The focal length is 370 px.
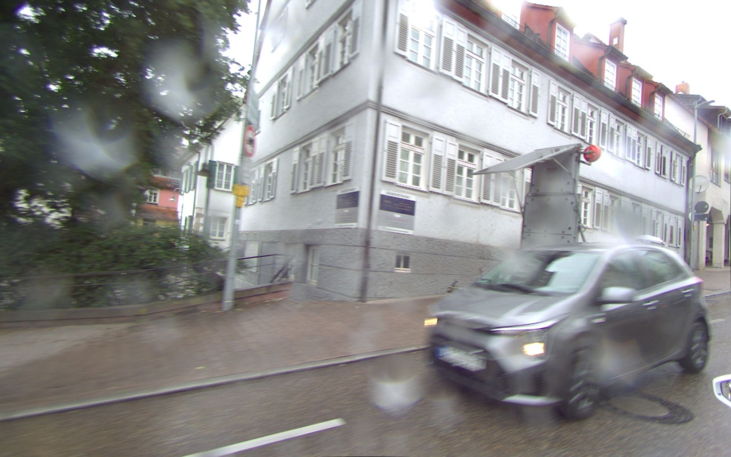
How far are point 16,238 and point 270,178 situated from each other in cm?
730

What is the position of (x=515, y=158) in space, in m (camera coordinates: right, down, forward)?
(4.48, -2.14, 11.39)

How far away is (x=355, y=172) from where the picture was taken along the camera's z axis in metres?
8.53

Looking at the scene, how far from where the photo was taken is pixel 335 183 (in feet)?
30.2

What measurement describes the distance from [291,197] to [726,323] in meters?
10.5

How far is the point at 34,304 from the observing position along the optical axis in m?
7.00

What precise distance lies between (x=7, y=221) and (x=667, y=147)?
24.0 m

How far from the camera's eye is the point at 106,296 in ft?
23.1

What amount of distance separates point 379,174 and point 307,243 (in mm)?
3317

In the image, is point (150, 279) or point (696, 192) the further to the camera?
point (696, 192)

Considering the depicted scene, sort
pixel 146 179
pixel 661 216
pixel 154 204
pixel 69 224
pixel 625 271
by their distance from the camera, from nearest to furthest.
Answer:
pixel 625 271, pixel 69 224, pixel 146 179, pixel 661 216, pixel 154 204

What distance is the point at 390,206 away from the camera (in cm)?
871

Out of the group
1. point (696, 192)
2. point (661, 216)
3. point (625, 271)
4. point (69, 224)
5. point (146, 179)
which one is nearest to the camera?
point (625, 271)

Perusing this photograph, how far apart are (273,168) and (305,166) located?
2.44 meters

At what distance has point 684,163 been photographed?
70.5 feet

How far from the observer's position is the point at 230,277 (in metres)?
7.10

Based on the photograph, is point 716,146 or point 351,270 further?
point 716,146

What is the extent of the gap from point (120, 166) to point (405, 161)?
6051 millimetres

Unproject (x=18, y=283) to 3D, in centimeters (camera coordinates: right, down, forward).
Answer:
(-664, 95, 712)

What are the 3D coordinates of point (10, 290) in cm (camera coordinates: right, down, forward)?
(-677, 108, 709)

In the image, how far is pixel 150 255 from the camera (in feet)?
22.7

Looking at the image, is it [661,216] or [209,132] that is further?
[661,216]

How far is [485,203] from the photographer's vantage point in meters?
10.6
